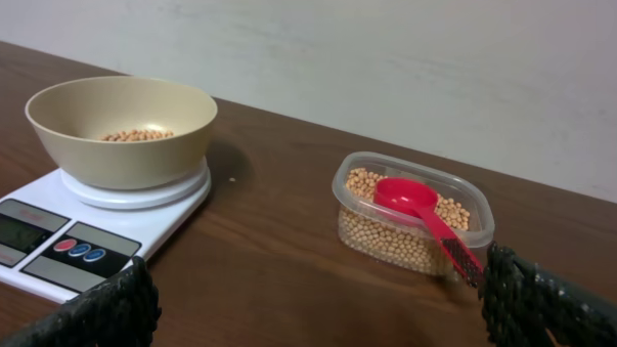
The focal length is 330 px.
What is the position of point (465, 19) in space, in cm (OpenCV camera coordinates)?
(24.1, -23.6, 50.1)

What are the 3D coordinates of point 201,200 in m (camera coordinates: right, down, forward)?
(-0.116, 0.029, 0.360)

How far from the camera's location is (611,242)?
46.0cm

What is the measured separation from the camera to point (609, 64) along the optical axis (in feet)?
1.601

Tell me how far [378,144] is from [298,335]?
405 millimetres

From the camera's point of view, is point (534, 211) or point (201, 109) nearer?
point (201, 109)

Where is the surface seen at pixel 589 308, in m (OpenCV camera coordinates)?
(0.052, 0.025, 0.060)

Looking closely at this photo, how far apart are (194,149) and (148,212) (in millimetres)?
74

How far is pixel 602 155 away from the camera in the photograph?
1.795 ft

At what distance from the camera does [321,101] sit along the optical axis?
61.2 cm

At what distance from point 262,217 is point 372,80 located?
1.089 ft

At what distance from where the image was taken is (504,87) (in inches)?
20.94

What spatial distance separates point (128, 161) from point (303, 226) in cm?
18.8

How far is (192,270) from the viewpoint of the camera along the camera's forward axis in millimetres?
299

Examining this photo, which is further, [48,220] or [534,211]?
[534,211]

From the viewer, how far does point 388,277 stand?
332mm

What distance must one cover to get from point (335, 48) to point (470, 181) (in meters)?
0.317

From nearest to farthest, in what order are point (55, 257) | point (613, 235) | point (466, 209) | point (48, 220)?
point (55, 257), point (48, 220), point (466, 209), point (613, 235)

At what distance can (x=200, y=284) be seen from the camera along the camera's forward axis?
0.944 ft

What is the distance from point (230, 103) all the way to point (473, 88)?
0.433m

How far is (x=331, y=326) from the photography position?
0.905 ft

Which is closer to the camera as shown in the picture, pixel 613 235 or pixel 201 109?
pixel 201 109

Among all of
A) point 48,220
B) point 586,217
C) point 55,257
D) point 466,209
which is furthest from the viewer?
point 586,217
